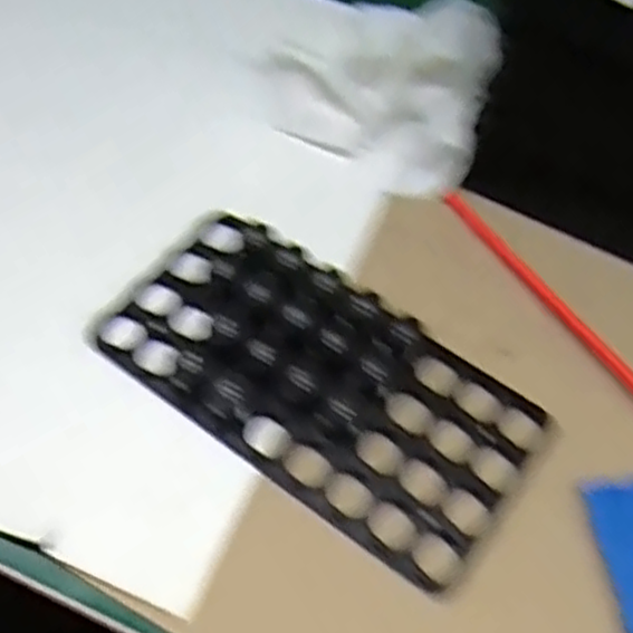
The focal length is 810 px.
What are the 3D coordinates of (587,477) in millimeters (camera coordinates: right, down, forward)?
(116, 69, 351)

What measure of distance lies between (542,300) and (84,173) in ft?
1.27

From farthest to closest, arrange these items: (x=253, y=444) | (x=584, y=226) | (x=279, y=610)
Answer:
(x=584, y=226) → (x=253, y=444) → (x=279, y=610)

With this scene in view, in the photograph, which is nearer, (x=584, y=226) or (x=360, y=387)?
(x=360, y=387)

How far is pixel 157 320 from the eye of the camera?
1.266 ft

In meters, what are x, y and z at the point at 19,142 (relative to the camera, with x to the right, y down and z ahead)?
(-0.213, -0.125, 0.575)

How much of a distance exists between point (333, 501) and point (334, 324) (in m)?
0.08

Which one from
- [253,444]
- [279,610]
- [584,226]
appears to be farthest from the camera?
[584,226]

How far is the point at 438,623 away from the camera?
12.72 inches

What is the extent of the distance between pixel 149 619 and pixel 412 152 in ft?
0.91

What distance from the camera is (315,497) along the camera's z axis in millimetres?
346

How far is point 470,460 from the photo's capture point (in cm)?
35.9

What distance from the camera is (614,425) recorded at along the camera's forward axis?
36.6 centimetres

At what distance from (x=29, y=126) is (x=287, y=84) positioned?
8.65 inches

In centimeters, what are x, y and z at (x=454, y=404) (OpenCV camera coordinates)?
(6.3, 4.0, 37.3)

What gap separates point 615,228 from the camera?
1.346 feet

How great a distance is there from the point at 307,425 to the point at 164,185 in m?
0.37

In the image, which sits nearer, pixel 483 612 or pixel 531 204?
pixel 483 612

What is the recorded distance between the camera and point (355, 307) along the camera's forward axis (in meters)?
0.38

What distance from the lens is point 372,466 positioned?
1.163 feet

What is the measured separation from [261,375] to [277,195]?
0.39 m

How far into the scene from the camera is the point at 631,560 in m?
0.33

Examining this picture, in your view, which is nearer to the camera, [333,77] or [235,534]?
[235,534]
